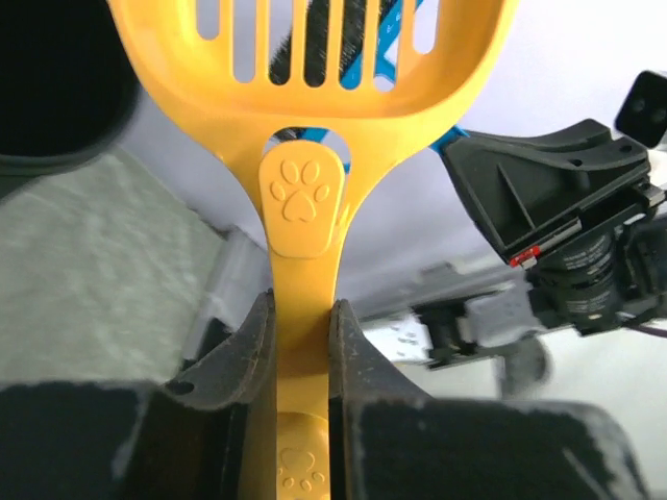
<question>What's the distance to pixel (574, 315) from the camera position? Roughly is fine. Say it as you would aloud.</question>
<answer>thirty-six centimetres</answer>
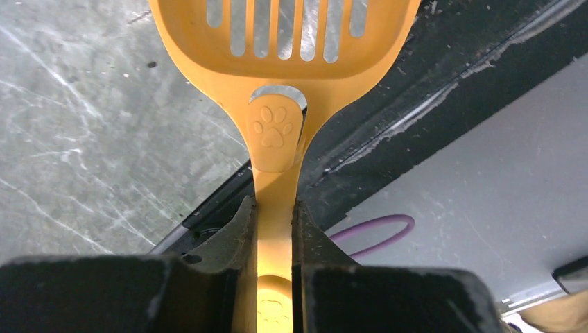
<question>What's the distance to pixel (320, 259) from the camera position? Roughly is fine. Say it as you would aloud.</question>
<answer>eight centimetres</answer>
